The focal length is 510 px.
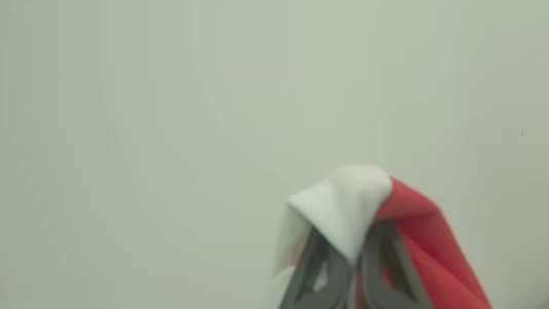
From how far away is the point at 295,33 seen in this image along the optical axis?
612mm

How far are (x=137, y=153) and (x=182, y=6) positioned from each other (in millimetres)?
162

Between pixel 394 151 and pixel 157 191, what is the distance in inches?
11.91

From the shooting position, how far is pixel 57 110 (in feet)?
1.640

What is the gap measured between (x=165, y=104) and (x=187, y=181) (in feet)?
0.269

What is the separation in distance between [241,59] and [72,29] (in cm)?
16.7

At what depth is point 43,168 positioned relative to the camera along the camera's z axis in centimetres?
49.2

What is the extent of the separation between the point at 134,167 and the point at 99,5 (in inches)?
6.31

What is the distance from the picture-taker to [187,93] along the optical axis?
0.553m

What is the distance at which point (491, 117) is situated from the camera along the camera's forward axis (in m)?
0.734

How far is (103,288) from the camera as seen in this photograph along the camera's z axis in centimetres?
50.7

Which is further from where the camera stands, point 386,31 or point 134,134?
point 386,31

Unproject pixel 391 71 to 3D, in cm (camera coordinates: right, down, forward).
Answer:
(15.6, -11.0, 66.4)

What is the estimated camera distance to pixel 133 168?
20.64 inches

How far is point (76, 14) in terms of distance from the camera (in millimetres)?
512

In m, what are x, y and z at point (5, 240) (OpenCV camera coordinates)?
(-0.229, 0.075, 0.477)

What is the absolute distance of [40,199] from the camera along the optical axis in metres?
0.490

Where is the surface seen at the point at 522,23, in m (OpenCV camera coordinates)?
(0.403, -0.215, 0.774)

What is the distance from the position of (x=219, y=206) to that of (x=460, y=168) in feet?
1.166

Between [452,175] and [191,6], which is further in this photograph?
[452,175]

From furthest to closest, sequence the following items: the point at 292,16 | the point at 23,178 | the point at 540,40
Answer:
1. the point at 540,40
2. the point at 292,16
3. the point at 23,178

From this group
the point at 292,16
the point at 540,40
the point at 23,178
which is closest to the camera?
the point at 23,178
